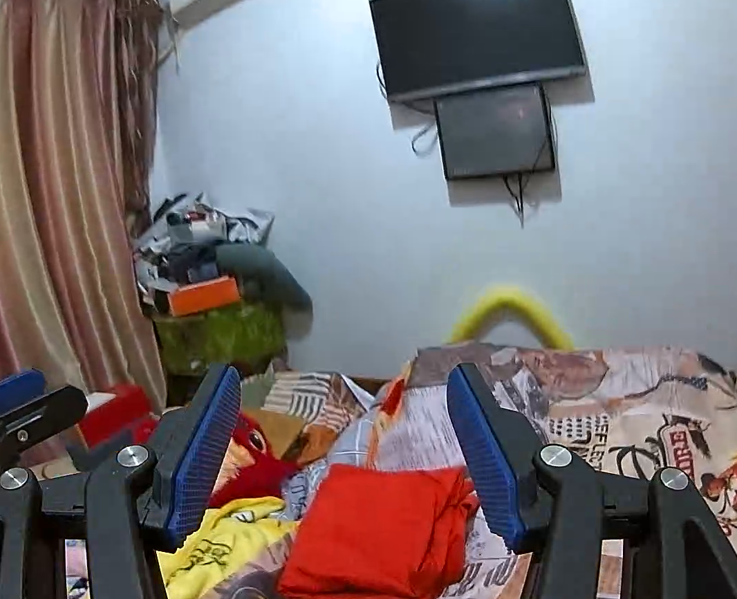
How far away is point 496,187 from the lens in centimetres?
142.9

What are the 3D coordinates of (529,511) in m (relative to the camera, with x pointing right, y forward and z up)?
(0.031, 0.070, -0.041)

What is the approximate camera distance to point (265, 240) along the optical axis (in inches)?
75.06

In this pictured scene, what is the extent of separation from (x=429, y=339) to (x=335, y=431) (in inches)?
29.11

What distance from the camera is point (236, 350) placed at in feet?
5.416

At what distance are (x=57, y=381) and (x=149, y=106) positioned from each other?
4.789 feet

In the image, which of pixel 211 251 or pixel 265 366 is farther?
pixel 265 366

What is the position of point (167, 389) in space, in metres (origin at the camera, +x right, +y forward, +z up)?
(-0.927, 1.799, -0.434)

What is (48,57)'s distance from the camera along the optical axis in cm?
125.9

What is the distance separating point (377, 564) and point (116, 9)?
2566mm

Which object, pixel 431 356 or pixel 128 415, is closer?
pixel 431 356

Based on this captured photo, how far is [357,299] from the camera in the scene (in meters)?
1.796

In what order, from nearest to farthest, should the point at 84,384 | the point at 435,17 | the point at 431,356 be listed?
1. the point at 431,356
2. the point at 435,17
3. the point at 84,384

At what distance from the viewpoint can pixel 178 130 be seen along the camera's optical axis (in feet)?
6.462

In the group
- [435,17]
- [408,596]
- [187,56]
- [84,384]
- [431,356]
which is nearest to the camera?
[408,596]

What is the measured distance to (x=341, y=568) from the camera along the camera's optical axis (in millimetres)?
457

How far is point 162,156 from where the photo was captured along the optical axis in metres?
2.060

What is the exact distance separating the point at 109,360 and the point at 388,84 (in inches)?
63.59

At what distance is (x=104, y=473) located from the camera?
0.067 m

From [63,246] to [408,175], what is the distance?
146.8 cm

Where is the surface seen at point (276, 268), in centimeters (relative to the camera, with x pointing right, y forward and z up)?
(-38.0, 173.2, 12.6)

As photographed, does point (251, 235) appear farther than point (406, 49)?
Yes

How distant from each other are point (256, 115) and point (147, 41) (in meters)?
0.852
